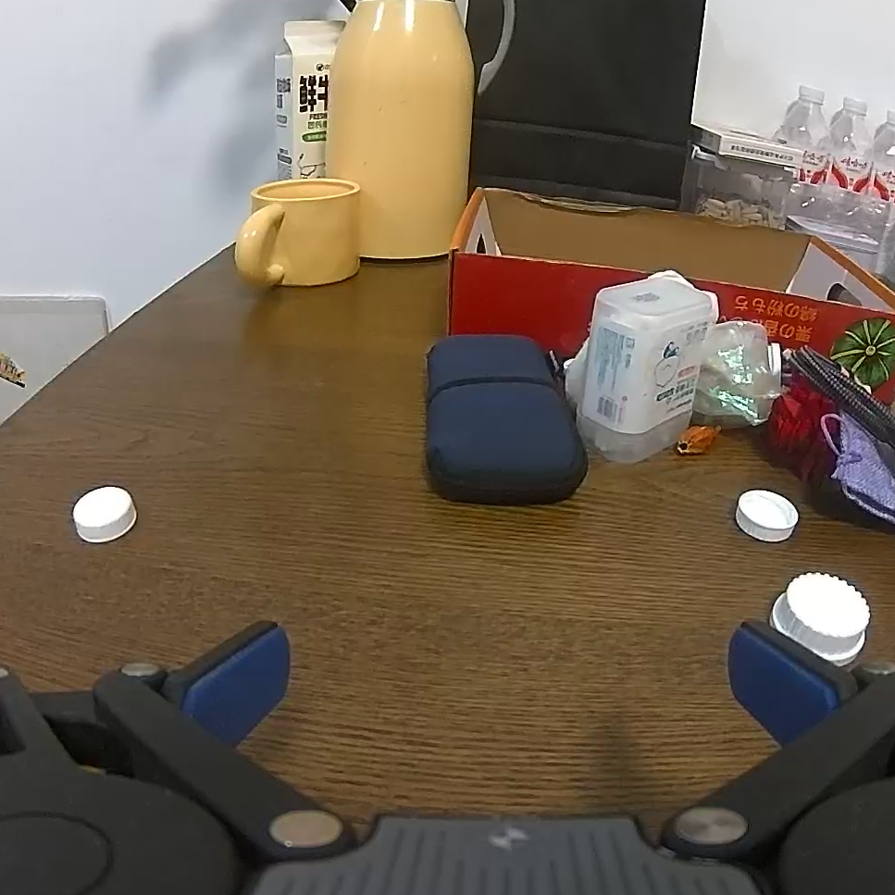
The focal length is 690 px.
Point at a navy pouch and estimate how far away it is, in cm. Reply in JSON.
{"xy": [502, 429], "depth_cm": 32.1}
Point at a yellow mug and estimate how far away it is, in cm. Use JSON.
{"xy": [301, 233], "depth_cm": 52.2}
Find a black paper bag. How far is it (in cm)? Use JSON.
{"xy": [589, 108], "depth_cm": 67.2}
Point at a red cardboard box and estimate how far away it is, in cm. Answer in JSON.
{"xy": [532, 263], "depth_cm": 40.8}
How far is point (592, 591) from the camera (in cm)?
27.1
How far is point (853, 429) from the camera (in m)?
0.33
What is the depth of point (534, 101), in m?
0.68
